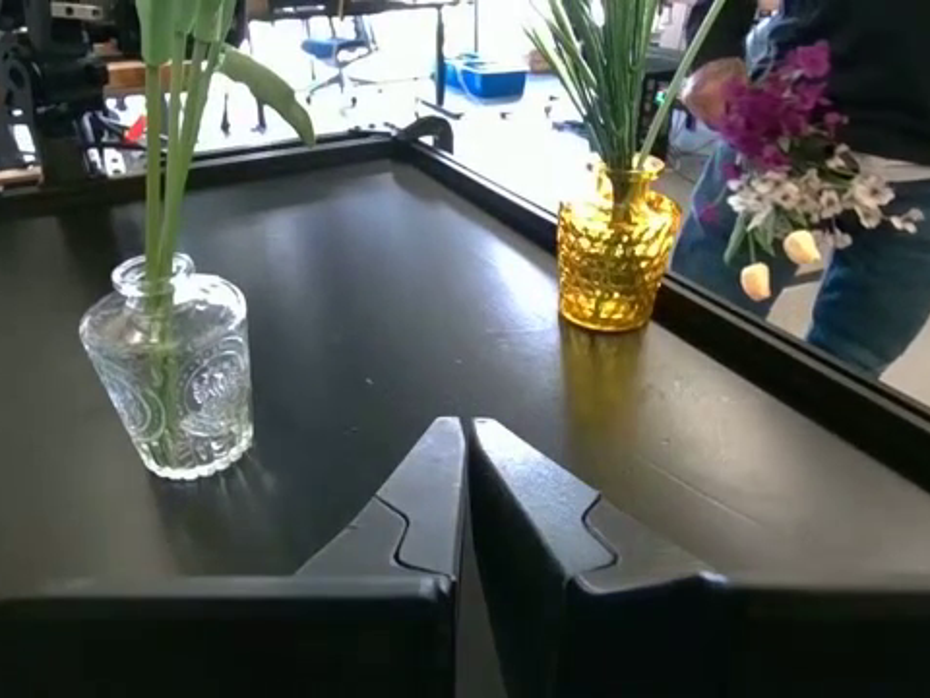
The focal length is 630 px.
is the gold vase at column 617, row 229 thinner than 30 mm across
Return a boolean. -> false
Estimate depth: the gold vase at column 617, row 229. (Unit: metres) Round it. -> approximately 0.36 m
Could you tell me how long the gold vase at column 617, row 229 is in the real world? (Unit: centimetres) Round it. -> approximately 10 cm
